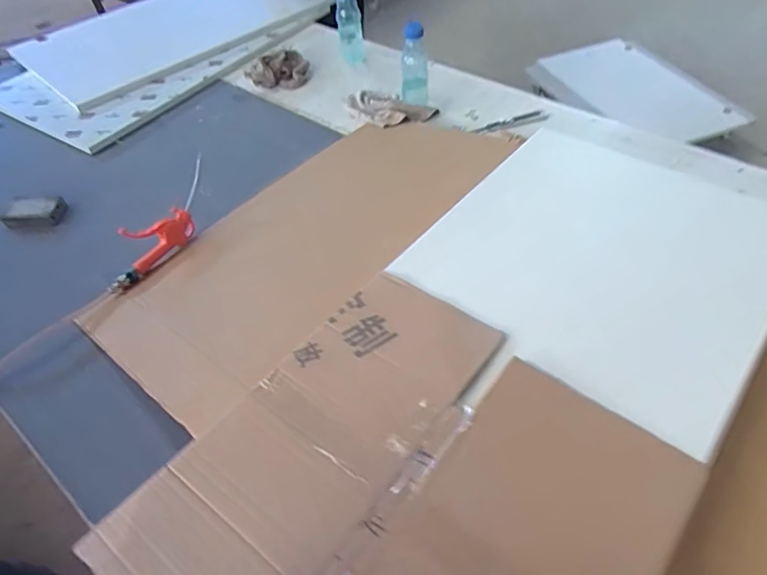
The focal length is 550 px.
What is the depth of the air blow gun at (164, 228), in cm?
94.8
